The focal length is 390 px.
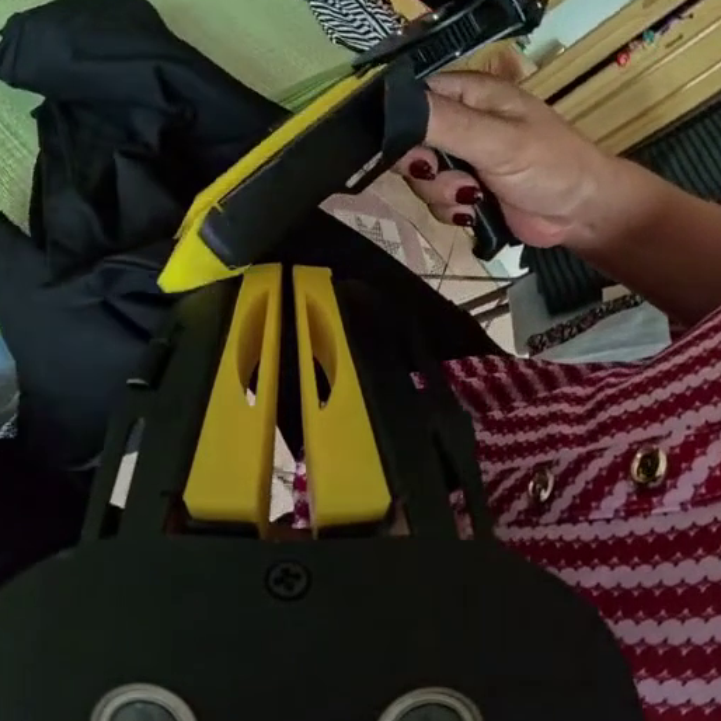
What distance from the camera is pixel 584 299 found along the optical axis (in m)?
0.76

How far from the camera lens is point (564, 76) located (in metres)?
0.98

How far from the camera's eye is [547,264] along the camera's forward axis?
83.5cm

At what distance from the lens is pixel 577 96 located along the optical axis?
0.99 meters

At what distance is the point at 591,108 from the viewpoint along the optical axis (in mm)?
1005

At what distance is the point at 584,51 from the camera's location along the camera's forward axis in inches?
35.95
